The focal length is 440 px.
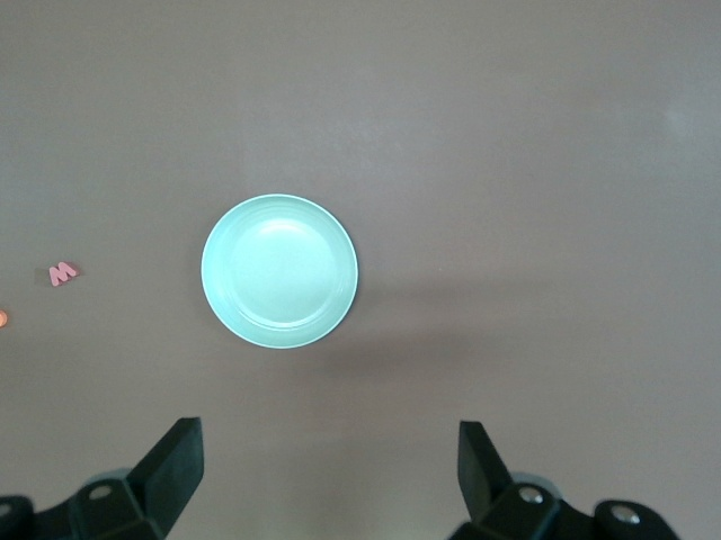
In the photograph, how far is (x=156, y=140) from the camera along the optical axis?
55.4 cm

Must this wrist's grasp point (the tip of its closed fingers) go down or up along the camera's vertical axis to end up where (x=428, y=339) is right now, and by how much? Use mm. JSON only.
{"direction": "down", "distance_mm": 32}

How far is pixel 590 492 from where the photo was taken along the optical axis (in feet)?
2.04

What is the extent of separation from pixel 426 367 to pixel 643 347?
301 mm

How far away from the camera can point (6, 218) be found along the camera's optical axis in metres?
0.57

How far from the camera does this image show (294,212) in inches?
22.06

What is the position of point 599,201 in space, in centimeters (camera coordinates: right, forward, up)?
(31.0, 56.7, 9.2)

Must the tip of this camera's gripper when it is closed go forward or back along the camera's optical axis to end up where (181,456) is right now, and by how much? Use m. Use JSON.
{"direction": "back", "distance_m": 0.031}

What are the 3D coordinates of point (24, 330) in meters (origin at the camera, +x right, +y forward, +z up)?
(-0.463, 0.590, -0.080)

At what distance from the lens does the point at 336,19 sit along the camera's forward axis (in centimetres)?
53.4

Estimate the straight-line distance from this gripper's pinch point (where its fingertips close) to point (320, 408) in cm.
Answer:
46.3

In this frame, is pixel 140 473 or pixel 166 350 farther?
pixel 166 350

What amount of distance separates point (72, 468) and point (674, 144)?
0.93m

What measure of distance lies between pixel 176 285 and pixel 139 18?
1.102 feet

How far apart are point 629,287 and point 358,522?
1.651ft

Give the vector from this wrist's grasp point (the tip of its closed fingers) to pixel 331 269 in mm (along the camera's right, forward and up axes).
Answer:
(-30, 409, 63)

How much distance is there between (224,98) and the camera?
547 millimetres

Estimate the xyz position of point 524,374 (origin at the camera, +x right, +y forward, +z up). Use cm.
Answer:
(22.2, 59.8, -14.1)

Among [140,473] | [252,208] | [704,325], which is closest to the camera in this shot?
[140,473]

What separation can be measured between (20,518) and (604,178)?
0.63m

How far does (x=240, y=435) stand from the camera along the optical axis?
0.61 metres

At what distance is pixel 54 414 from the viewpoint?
0.61m

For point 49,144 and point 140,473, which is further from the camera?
point 49,144

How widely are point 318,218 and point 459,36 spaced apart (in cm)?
28.6

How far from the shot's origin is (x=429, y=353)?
594 millimetres

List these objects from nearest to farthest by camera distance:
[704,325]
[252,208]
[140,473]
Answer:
1. [140,473]
2. [252,208]
3. [704,325]

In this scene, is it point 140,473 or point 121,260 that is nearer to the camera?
point 140,473
